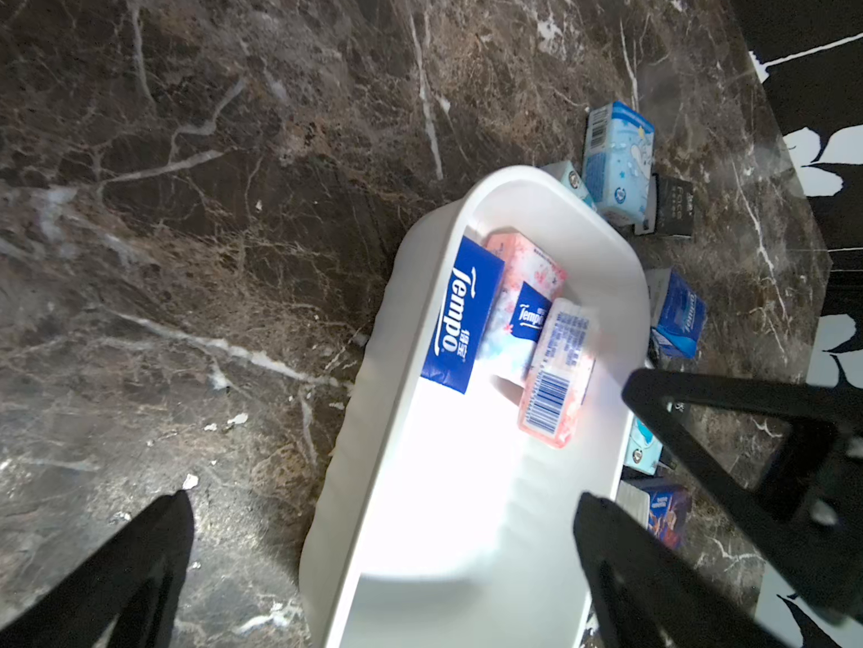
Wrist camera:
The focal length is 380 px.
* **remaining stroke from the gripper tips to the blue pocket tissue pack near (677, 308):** 22.1 centimetres
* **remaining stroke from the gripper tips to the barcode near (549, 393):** 10.7 centimetres
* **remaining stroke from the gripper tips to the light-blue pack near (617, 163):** 22.1 centimetres
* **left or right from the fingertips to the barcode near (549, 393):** right
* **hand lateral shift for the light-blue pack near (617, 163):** right 16.2 centimetres
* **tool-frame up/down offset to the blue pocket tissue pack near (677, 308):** down 6.3 centimetres
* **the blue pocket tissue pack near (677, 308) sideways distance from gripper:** right 24.2 centimetres
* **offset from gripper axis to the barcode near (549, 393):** right 8.9 centimetres, then down 5.3 centimetres
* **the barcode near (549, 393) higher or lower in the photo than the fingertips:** higher
